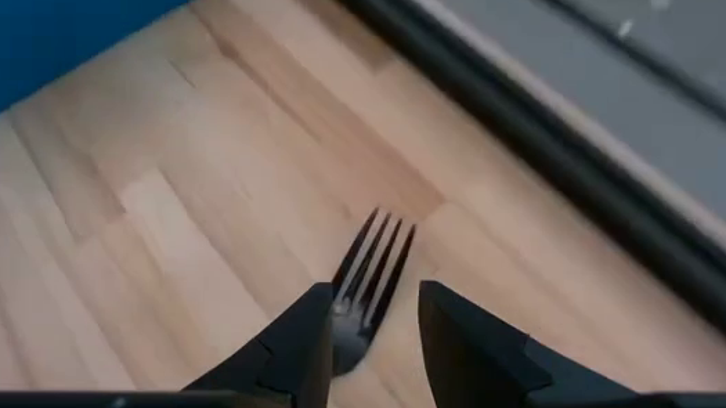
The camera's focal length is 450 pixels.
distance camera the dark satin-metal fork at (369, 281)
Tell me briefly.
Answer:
Approximately 18.6 cm.
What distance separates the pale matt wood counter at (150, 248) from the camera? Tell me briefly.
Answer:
19.5 cm.
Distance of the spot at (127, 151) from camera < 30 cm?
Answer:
yes
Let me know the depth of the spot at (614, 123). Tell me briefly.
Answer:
Approximately 21.1 cm.
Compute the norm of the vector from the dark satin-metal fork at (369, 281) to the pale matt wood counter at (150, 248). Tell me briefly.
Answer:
Just about 9.9 cm.
